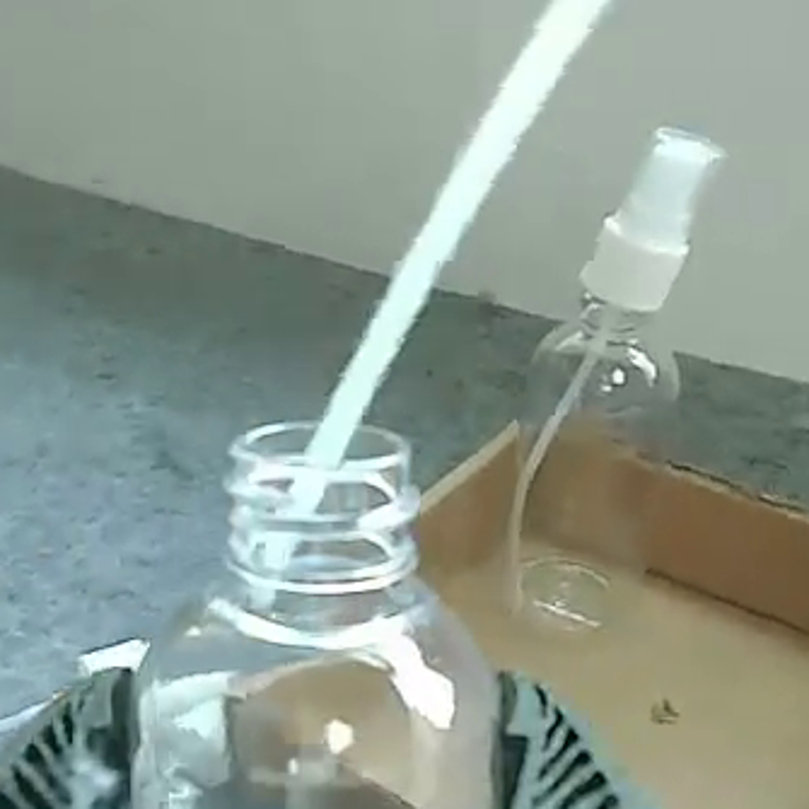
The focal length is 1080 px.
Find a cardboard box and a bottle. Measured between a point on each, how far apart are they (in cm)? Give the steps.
Cardboard box: pixel (798, 684), depth ≈ 31.5 cm
Bottle: pixel (600, 377), depth ≈ 29.0 cm
Offset in the image plane ≈ 10.6 cm
Depth offset = 31.5 − 29.0 = 2.5 cm
Total distance = √(offset in the image plane² + depth offset²) = √(10.6² + 2.5²) = 10.9 cm
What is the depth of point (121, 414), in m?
0.438
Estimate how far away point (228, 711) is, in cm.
11.0
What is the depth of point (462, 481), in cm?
33.1
